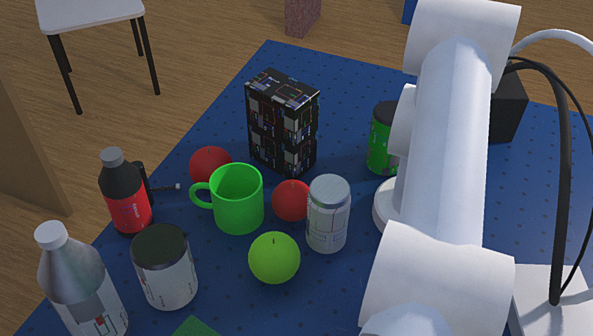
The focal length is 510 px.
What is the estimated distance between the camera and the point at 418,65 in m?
0.585

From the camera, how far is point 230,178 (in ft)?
2.687

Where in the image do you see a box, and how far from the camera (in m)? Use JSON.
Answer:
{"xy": [282, 122], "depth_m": 0.804}

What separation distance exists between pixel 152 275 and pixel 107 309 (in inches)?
2.53

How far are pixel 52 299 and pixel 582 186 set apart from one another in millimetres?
836

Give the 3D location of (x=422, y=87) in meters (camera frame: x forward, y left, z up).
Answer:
(0.546, -0.135, 0.086)

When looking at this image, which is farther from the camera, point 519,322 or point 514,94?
point 514,94

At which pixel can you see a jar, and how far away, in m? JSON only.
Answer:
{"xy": [327, 213], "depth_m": 0.705}

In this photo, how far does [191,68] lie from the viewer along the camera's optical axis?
8.957ft

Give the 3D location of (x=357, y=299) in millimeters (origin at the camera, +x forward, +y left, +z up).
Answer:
(725, -87, -187)

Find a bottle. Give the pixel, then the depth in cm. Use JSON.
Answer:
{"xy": [124, 193], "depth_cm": 72.5}

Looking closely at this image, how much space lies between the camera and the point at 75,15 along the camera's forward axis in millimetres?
2201

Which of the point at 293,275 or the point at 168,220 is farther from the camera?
the point at 168,220

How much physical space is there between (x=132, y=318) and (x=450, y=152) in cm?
48.6

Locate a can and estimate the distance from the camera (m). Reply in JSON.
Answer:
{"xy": [164, 266], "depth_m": 0.635}

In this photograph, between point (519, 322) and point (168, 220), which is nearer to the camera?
point (519, 322)

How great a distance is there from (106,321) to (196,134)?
43.0 centimetres

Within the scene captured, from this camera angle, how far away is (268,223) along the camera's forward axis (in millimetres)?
820

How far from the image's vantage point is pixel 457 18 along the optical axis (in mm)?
552

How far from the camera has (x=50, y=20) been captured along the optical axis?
217.1 centimetres

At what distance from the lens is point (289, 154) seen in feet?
2.758
